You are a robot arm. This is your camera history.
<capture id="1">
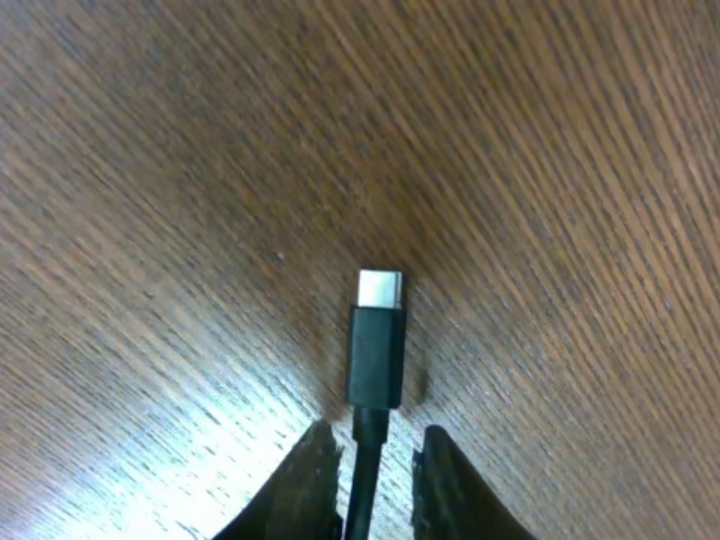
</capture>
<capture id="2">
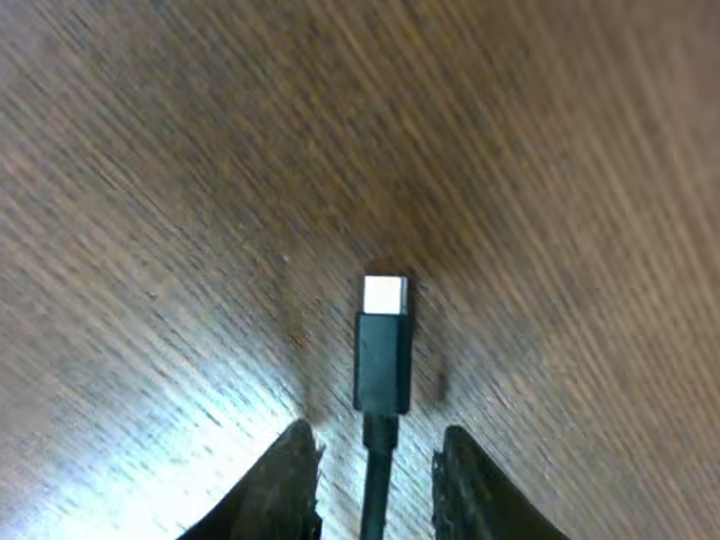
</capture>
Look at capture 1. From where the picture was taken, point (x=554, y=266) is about nine centimetres away.
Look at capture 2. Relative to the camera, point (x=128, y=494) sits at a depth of eleven centimetres.
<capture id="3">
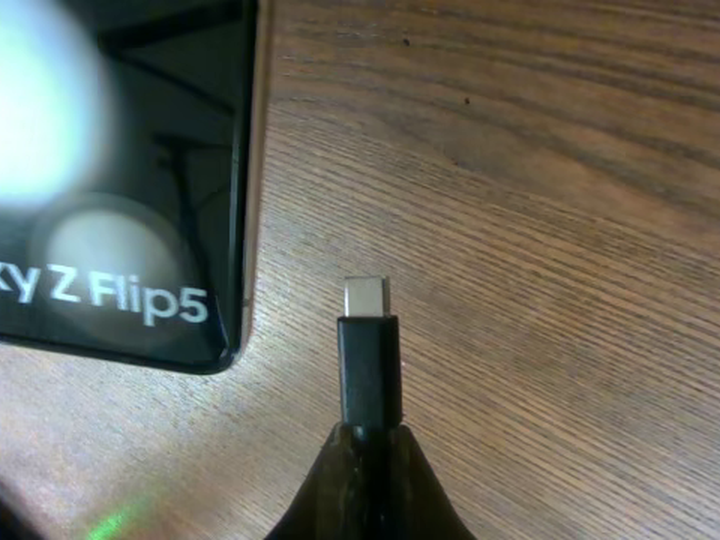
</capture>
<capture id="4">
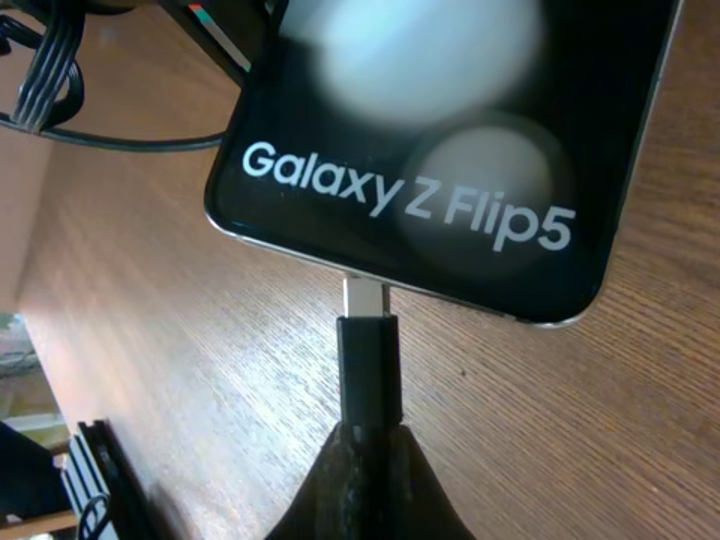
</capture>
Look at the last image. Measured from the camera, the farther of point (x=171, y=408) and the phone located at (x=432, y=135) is point (x=171, y=408).
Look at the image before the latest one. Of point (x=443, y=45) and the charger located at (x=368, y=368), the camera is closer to the charger located at (x=368, y=368).
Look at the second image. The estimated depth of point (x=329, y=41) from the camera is eight centimetres.
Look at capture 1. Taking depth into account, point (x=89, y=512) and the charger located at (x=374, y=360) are seven centimetres apart.
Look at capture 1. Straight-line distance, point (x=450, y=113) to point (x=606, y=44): three centimetres.
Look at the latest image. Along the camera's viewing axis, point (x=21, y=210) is sixty-six centimetres out.
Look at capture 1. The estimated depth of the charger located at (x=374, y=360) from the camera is nine centimetres.
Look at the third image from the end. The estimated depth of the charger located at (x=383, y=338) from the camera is nine centimetres.
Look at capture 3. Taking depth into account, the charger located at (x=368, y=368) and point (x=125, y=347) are four centimetres apart.
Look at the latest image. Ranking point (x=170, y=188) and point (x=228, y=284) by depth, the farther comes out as point (x=170, y=188).
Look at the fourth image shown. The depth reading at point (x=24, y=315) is sixty-six centimetres.
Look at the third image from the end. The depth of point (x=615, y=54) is eight centimetres.
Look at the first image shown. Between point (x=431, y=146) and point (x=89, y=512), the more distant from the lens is point (x=89, y=512).
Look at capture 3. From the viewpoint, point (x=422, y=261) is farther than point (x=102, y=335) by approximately six centimetres.
